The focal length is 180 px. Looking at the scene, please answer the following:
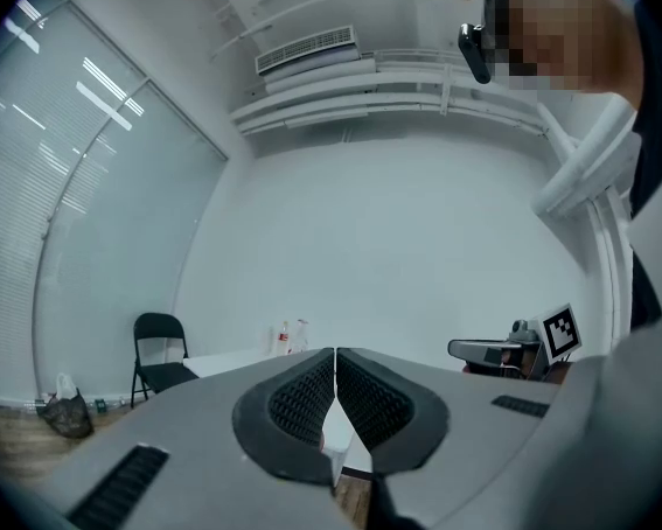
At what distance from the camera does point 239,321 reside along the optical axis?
1269 mm

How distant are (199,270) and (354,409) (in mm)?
1854

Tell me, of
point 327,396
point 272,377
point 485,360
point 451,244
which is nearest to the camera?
point 272,377

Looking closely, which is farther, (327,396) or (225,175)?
(225,175)

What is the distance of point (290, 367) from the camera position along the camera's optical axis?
8.5 cm

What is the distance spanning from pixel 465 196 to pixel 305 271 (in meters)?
1.287

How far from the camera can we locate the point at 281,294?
4.047 ft

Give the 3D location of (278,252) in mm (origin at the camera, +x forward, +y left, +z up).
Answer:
(1348, 411, 95)

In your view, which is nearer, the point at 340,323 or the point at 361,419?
the point at 361,419

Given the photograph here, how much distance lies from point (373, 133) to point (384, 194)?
0.800 metres

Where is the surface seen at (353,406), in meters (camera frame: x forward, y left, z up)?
(0.088, -0.013, -0.084)

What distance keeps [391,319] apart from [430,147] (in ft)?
4.794

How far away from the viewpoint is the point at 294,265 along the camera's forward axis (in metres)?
1.273

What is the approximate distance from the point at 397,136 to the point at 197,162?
74.11 inches

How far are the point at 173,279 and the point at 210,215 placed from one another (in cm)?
69.1

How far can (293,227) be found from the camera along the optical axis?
4.521 feet

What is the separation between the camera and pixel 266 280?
1.304 m

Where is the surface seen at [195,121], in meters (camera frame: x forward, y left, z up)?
(1.099, 1.242, 1.296)

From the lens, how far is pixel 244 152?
1.726m

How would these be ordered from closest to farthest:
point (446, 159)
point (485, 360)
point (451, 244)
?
point (485, 360) < point (451, 244) < point (446, 159)

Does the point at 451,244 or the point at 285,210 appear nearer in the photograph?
the point at 451,244

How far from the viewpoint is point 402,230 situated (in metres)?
1.115

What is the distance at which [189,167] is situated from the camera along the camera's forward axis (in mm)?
1206
